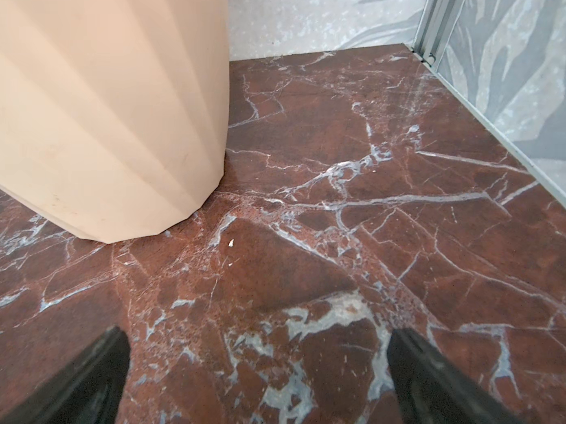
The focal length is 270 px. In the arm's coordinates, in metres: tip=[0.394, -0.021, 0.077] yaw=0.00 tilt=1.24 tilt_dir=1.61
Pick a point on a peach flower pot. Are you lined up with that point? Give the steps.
Peach flower pot: pixel (45, 83)
Spot straight below the gripper: (270, 383)
Error right in the image ~ -0.076 m
Error up in the image ~ 0.065 m
Image right, in the arm's axes = (cos(yaw), sin(yaw)) = (cos(0.00), sin(0.00)) = (1.000, 0.000)
Image up, in the arm's axes = (-sin(yaw), cos(yaw)) = (0.000, 1.000)
Move = error right * image right + error up * image up = -0.076 * (1.000, 0.000) + 0.065 * (0.000, 1.000) = (-0.076, 0.065) m
Goal = tip + move = (0.394, -0.021) + (-0.076, 0.065) = (0.318, 0.044) m
Distance to move = sqrt((-0.076)**2 + 0.065**2) = 0.100 m
Lined up (within 0.02 m)? 0.100 >= 0.02, so no
